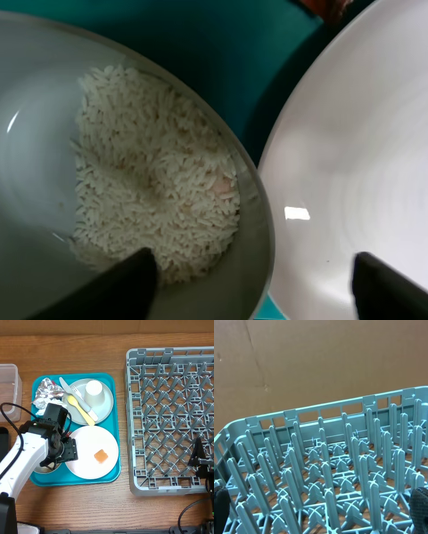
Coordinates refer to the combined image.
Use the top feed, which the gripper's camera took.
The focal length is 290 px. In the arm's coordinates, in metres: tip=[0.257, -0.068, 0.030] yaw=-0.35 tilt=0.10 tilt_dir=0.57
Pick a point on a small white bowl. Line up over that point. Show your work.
Small white bowl: at (22, 178)
Where the gripper would land: (252, 262)
Offset right in the picture ≈ -0.091 m
Offset up in the picture ≈ 0.016 m
Picture right, in the arm's axes = (cos(yaw), sin(yaw)) = (cos(-0.35), sin(-0.35)) = (0.939, -0.343)
Picture up, in the arm's axes = (-sin(yaw), cos(yaw)) = (0.343, 0.939)
Move = offset right × picture right + offset up × picture up = -0.091 × (0.939, -0.343) + 0.016 × (0.343, 0.939) = (-0.080, 0.046) m
Goal = tip + move = (0.257, -0.068) + (-0.080, 0.046) = (0.177, -0.022) m
Length of the move = √((-0.080)² + 0.046²) = 0.092 m
Lined up already (within 0.02 m)? 0.092 ≥ 0.02, so no
